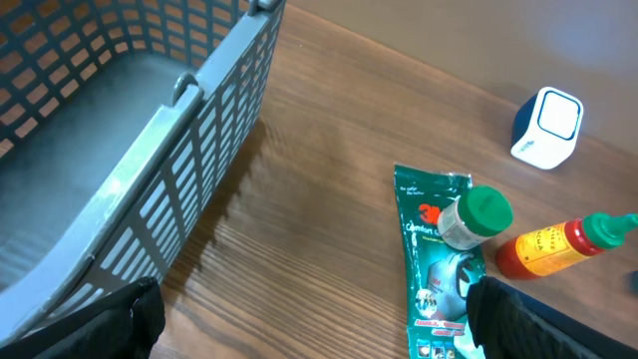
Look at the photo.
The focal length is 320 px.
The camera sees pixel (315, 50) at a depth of 64 centimetres.
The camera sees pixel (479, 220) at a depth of 41 centimetres.
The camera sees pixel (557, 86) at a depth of 63 centimetres.
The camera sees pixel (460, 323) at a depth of 41 centimetres.
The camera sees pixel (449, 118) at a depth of 62 centimetres.
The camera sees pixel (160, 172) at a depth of 21 centimetres.
